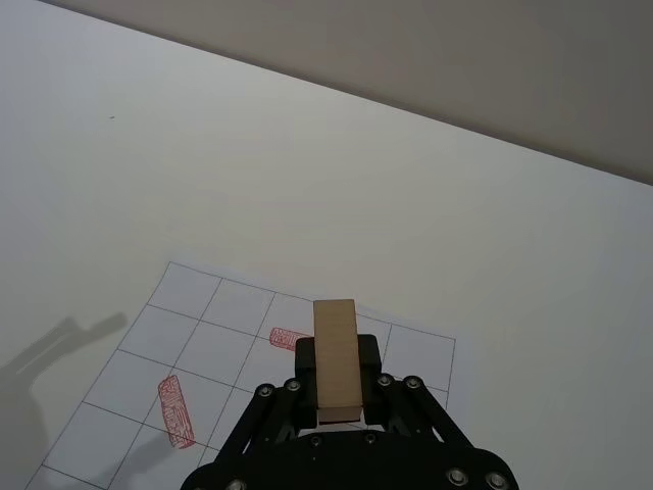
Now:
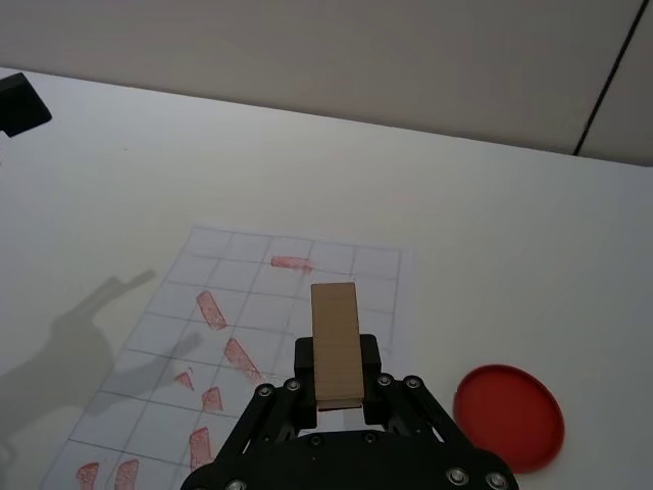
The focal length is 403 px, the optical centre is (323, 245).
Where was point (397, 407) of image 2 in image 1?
on the gripper
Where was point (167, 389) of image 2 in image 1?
out of view
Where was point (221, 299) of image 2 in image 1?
[193, 393]
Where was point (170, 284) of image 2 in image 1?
[126, 355]
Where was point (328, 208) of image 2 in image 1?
[356, 255]
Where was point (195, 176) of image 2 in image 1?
[183, 179]
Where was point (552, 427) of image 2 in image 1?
out of view
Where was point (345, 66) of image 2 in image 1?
[400, 44]
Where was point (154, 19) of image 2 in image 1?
out of view
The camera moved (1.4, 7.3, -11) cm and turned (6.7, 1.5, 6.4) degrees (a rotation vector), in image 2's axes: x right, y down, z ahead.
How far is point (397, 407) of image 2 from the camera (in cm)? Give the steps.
Same point in image 1: it moves with the camera, so can't triangulate
Estimated depth: about 14.3 cm
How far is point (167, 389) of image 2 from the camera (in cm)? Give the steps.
Same point in image 1: out of view, so can't triangulate
Estimated depth: about 27.1 cm
